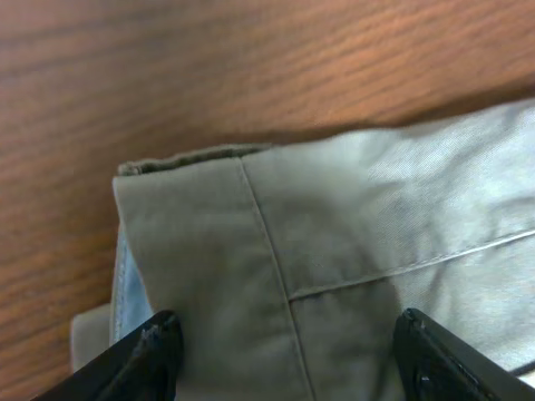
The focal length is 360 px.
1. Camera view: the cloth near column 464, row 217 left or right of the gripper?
Right
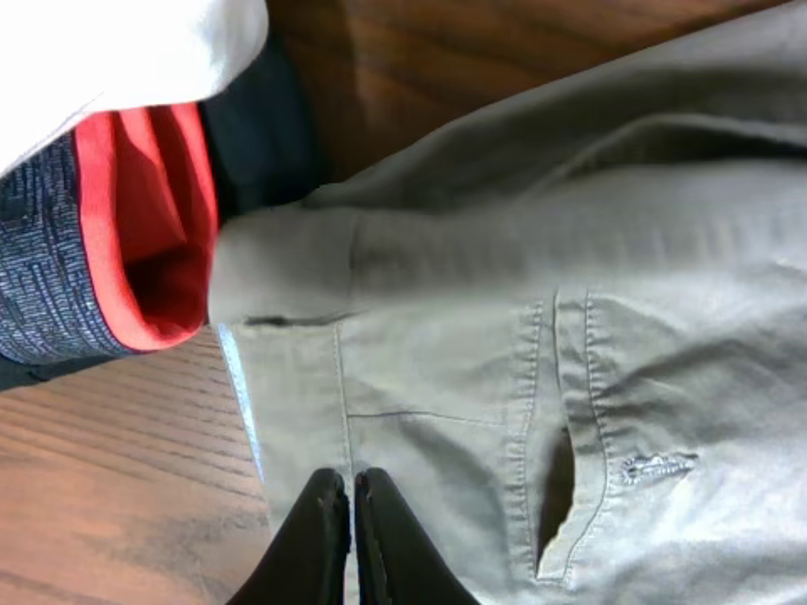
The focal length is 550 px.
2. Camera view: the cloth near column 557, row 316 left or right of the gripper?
Right
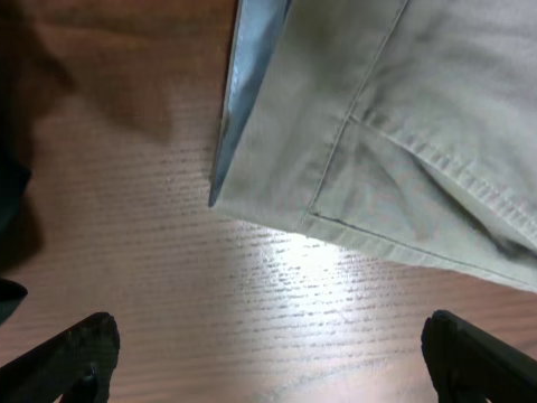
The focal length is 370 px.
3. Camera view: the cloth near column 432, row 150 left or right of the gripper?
Right
